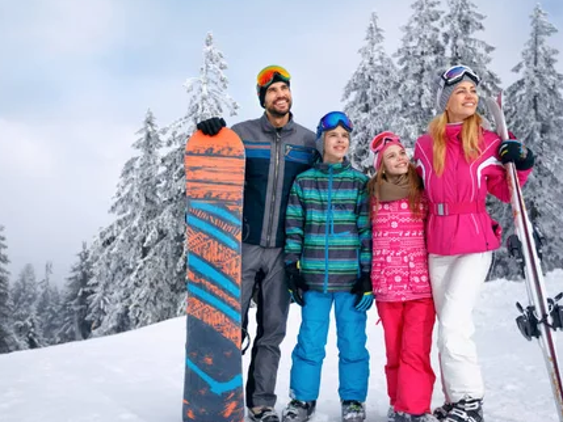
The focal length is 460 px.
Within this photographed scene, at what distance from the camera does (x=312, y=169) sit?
12.5 feet

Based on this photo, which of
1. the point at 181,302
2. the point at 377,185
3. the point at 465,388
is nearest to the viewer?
the point at 465,388

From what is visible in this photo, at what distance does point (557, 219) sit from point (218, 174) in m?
18.3

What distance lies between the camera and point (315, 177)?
12.2ft

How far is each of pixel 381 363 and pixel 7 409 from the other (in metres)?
4.21

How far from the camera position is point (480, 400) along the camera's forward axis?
2965 mm

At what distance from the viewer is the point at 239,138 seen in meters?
3.74

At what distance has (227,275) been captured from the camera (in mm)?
3412

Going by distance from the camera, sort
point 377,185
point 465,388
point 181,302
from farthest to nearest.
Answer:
point 181,302 → point 377,185 → point 465,388

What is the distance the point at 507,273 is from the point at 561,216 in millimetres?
2992

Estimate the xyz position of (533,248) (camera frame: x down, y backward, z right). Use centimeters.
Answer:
(25, -304, 166)

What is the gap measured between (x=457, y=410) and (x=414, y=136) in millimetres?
14402

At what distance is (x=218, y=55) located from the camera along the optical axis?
682 inches

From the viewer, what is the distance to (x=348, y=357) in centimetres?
356

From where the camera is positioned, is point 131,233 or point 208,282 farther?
point 131,233

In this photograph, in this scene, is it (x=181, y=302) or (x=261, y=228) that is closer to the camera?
(x=261, y=228)

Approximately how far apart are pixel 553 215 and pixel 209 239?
1810 centimetres

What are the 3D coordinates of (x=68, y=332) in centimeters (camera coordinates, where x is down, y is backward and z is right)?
(1064, -3997, -1864)

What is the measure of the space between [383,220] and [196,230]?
1.43m

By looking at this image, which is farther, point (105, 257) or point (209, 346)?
point (105, 257)

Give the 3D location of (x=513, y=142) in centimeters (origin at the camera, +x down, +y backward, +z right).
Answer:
(-46, -308, 155)

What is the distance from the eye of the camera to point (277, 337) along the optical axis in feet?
12.6

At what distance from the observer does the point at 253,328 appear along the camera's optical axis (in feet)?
33.9
